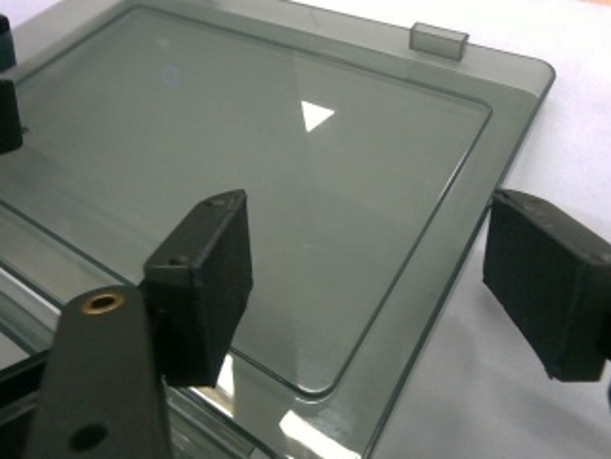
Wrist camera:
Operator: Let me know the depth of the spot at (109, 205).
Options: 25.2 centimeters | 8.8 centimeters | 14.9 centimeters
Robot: 14.9 centimeters
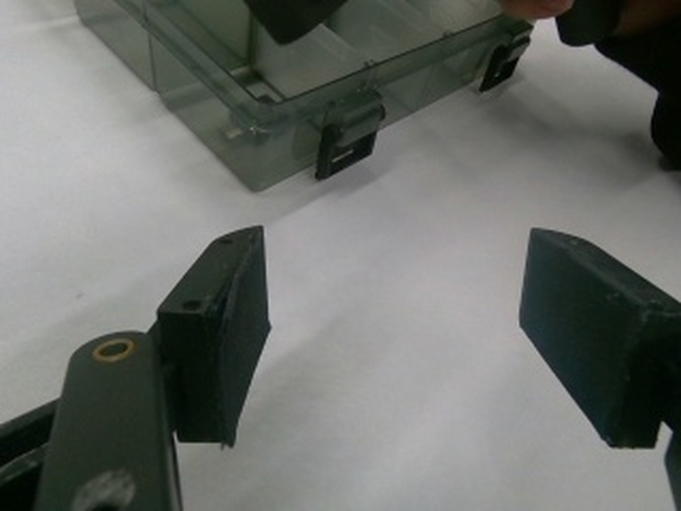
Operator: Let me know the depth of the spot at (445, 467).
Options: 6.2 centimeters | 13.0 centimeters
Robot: 13.0 centimeters
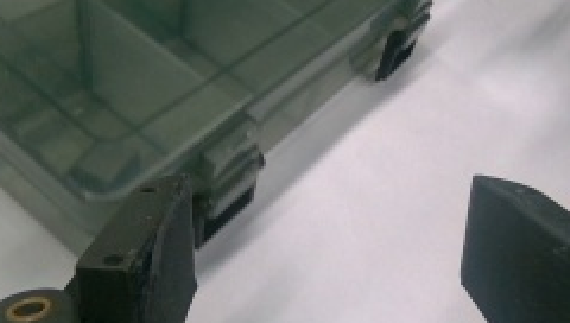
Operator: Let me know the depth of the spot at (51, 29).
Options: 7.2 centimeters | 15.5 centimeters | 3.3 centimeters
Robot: 15.5 centimeters
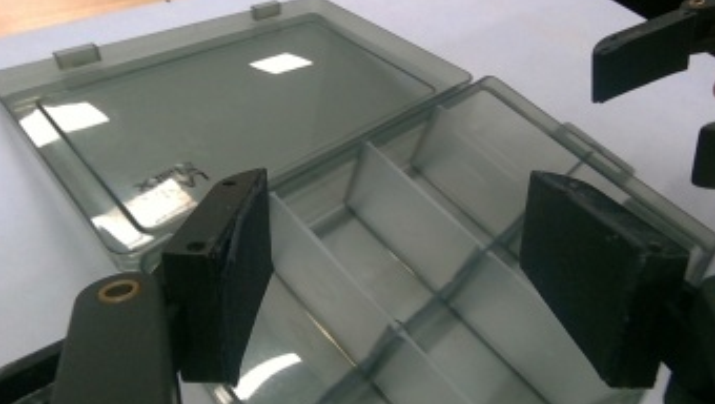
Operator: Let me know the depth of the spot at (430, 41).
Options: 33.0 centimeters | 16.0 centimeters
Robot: 33.0 centimeters
